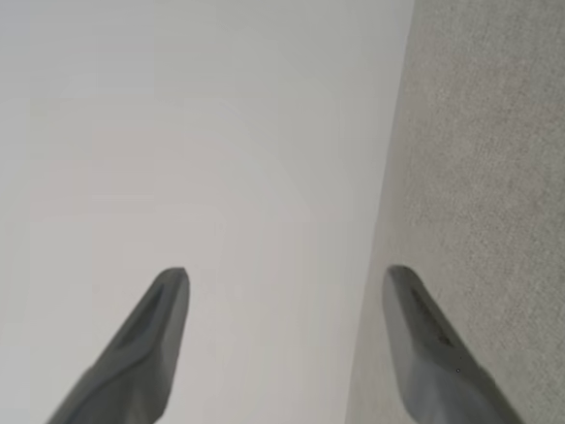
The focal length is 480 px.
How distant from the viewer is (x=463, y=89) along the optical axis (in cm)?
25.2

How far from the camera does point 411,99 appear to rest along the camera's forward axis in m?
0.346

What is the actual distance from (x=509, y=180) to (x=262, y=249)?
42.6cm

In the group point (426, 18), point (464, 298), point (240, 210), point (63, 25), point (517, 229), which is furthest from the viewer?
point (240, 210)

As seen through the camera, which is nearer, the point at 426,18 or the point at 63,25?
the point at 426,18

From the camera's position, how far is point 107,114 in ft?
1.718

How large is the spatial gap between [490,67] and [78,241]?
50.7 centimetres

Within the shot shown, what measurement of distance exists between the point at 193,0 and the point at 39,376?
21.04 inches

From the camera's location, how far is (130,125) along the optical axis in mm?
532

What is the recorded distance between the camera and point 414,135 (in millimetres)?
336

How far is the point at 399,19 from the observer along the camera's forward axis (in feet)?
1.696

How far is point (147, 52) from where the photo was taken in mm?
502

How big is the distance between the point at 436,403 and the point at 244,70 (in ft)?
1.592

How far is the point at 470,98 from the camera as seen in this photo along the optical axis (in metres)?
0.245

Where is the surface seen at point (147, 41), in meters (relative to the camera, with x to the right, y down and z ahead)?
(-0.142, -0.179, 0.497)

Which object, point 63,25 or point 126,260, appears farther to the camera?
point 126,260

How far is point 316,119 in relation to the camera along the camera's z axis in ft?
1.821

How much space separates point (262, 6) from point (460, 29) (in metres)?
0.293

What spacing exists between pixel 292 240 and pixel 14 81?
1.191ft

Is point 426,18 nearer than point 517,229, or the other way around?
point 517,229

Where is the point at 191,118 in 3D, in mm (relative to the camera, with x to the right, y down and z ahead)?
(-103, -104, 536)

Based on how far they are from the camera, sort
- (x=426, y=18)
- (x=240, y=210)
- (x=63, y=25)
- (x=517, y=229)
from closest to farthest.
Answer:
(x=517, y=229) < (x=426, y=18) < (x=63, y=25) < (x=240, y=210)

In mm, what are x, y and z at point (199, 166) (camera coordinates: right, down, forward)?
(-98, -53, 560)
